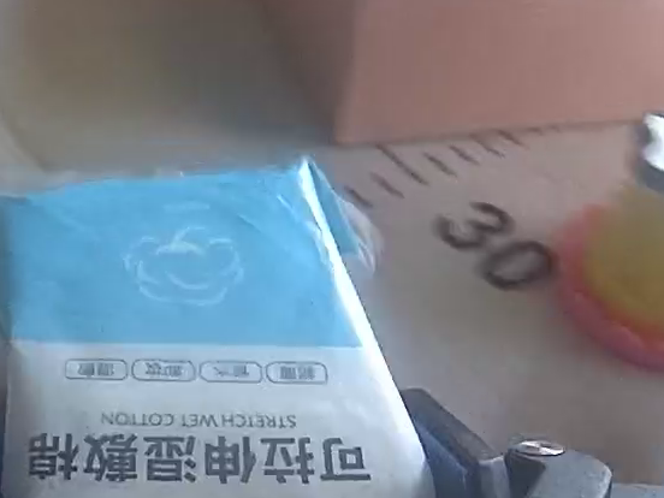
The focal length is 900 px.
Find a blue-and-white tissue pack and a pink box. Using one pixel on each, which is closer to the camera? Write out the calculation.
Blue-and-white tissue pack: at (215, 466), depth ≈ 10.4 cm
Pink box: at (416, 31), depth ≈ 23.4 cm
Depths: 10.4 < 23.4
Closer: blue-and-white tissue pack
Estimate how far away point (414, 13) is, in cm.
23.0
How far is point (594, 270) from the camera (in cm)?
20.4
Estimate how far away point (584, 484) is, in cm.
8.9
